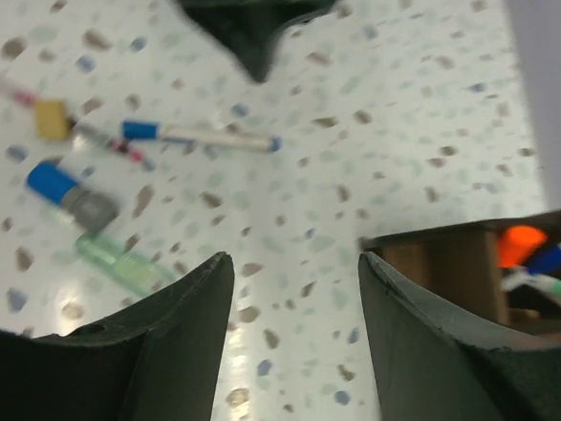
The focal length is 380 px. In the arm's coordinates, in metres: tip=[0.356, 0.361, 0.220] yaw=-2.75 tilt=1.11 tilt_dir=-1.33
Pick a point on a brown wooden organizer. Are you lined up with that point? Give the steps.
Brown wooden organizer: at (443, 267)
Going straight down, the gripper lands at: (229, 280)
Offset right in the image ~ 0.175 m
Offset up in the image ~ 0.010 m
Image right, in the arm's axes = (cos(yaw), sin(yaw)) = (cos(-2.75), sin(-2.75)) = (-0.924, -0.382)
Image up, in the arm's axes = (-sin(yaw), cos(yaw)) = (0.382, -0.924)
Move = offset right * image right + offset up * image up = 0.175 * (-0.924, -0.382) + 0.010 * (0.382, -0.924) = (-0.158, -0.076) m
Target = tip + move = (0.356, 0.361) + (-0.158, -0.076) = (0.198, 0.285) m
Length of the move = sqrt((-0.158)**2 + (-0.076)**2) = 0.175 m
Lined up (within 0.02 m)? 0.175 >= 0.02, so no
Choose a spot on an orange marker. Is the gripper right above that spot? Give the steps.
Orange marker: at (520, 240)
Going straight down, the gripper lands at: (229, 280)
Offset right in the image ~ 0.188 m
Offset up in the image ~ 0.025 m
Image right, in the arm's axes = (cos(yaw), sin(yaw)) = (cos(-2.75), sin(-2.75)) = (-0.924, -0.382)
Image up, in the arm's axes = (-sin(yaw), cos(yaw)) = (0.382, -0.924)
Move = offset right * image right + offset up * image up = 0.188 * (-0.924, -0.382) + 0.025 * (0.382, -0.924) = (-0.164, -0.095) m
Target = tip + move = (0.356, 0.361) + (-0.164, -0.095) = (0.192, 0.266) m
Length of the move = sqrt((-0.164)**2 + (-0.095)**2) = 0.190 m
Lined up (within 0.02 m)? 0.190 >= 0.02, so no
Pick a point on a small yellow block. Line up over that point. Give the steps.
Small yellow block: at (52, 119)
Going straight down, the gripper lands at: (229, 280)
Offset right in the image ~ -0.154 m
Offset up in the image ~ 0.127 m
Image right, in the arm's axes = (cos(yaw), sin(yaw)) = (cos(-2.75), sin(-2.75)) = (-0.924, -0.382)
Image up, in the arm's axes = (-sin(yaw), cos(yaw)) = (0.382, -0.924)
Move = offset right * image right + offset up * image up = -0.154 * (-0.924, -0.382) + 0.127 * (0.382, -0.924) = (0.191, -0.059) m
Target = tip + move = (0.356, 0.361) + (0.191, -0.059) = (0.547, 0.302) m
Length of the move = sqrt(0.191**2 + (-0.059)**2) = 0.200 m
Lined up before moving (within 0.02 m)? 0.200 >= 0.02, so no
